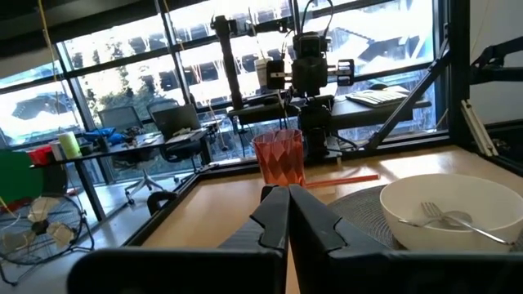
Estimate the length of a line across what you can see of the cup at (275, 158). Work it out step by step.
Real size ~ 8.6 cm
Opposite edges: (257, 160), (303, 157)
Size in pixels = sqrt((303 - 257)**2 + (160 - 157)**2) = 46 px
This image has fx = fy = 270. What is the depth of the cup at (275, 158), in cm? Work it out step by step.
Distance = focal length * real size / size in pixels = 270 * 8.6 / 46 = 50.5 cm
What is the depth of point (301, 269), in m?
0.082
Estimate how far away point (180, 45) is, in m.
3.339
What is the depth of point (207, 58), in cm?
335.8
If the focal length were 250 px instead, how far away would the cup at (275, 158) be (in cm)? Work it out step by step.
Distance = focal length * real size / size in pixels = 250 * 8.6 / 46 = 46.7 cm
